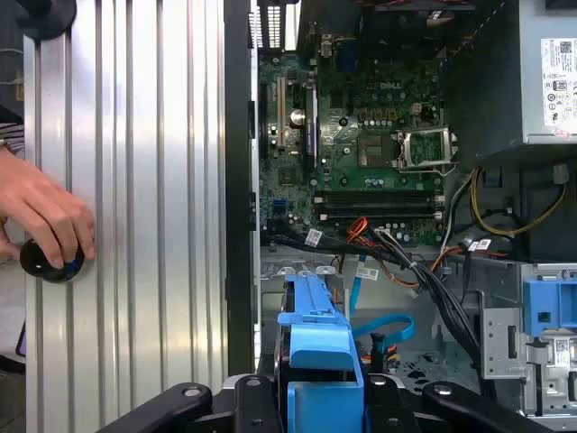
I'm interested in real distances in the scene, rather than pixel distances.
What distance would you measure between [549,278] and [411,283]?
161 millimetres

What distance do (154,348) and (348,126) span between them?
37.6 cm

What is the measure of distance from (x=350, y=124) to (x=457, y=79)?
0.136 m

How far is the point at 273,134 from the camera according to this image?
442mm

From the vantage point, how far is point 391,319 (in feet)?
1.121

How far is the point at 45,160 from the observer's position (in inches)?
18.05

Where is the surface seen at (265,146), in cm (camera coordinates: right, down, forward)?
(-2.6, -9.1, 44.3)

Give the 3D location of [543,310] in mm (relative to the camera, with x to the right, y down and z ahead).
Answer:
(214, 75, 295)

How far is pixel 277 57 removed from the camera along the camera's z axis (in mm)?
450

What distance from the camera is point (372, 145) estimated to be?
1.473ft

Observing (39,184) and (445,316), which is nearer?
(445,316)

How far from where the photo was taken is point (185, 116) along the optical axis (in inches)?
18.28

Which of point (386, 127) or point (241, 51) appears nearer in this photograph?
point (241, 51)

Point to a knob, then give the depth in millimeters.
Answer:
(36, 263), 408 millimeters

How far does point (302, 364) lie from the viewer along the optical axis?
107 mm

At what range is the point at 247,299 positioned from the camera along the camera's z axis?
0.942ft

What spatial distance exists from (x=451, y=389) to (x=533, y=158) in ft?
1.205
